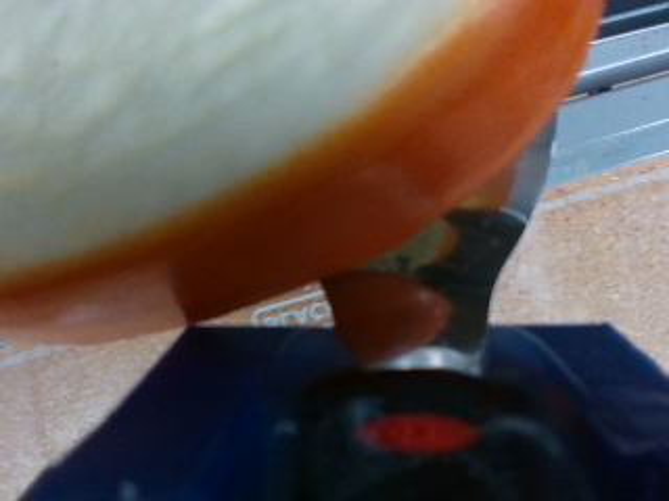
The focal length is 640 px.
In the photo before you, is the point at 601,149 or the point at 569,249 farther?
the point at 569,249

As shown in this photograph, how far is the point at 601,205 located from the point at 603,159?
0.072 metres

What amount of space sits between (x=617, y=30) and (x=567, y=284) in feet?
0.357

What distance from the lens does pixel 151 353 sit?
0.808 ft

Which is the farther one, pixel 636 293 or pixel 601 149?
pixel 636 293

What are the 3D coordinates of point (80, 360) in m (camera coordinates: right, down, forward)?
(-0.101, 0.042, 0.245)

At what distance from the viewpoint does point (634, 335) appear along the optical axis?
0.255 metres

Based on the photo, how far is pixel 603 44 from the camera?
7.03 inches

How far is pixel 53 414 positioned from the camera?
0.793 ft

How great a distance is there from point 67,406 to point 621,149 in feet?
0.701

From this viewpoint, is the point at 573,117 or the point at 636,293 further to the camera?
the point at 636,293

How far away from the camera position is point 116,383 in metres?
0.244

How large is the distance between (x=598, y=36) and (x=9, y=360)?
231mm

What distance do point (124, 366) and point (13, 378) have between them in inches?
1.62

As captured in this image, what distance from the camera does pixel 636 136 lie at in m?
0.195

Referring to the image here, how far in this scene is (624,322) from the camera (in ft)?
0.838

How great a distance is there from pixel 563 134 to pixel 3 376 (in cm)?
21.7

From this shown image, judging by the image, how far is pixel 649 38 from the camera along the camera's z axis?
181mm

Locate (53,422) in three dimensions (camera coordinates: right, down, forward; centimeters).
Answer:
(-10.9, 6.5, 24.1)

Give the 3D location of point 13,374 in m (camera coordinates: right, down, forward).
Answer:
(-0.125, 0.047, 0.243)

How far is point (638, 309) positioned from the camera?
0.256 meters
